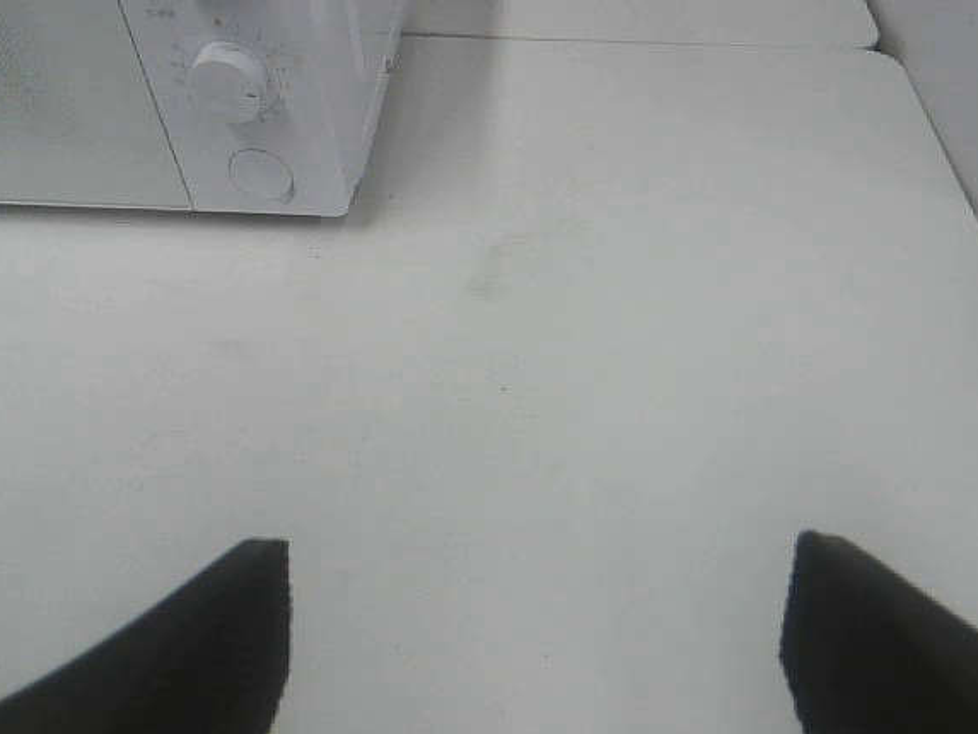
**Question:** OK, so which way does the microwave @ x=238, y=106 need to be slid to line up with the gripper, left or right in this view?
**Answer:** right

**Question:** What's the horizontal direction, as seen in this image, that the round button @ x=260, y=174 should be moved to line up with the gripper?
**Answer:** right

